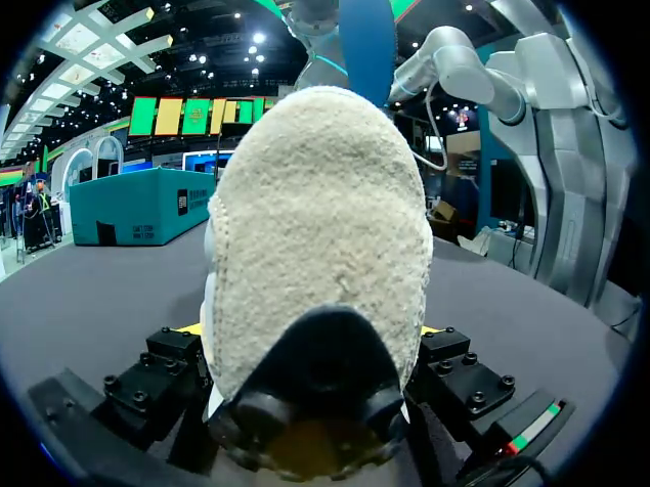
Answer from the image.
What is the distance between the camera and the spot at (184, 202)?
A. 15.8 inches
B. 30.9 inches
A. 15.8 inches
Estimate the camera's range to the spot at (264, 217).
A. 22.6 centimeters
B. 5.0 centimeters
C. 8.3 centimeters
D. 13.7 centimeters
B. 5.0 centimeters
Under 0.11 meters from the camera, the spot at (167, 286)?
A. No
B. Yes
A. No
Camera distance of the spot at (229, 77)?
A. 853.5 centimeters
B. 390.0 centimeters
B. 390.0 centimeters
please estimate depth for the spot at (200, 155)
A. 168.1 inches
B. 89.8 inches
A. 168.1 inches
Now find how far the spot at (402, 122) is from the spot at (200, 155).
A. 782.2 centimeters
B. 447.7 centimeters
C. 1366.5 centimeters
B. 447.7 centimeters
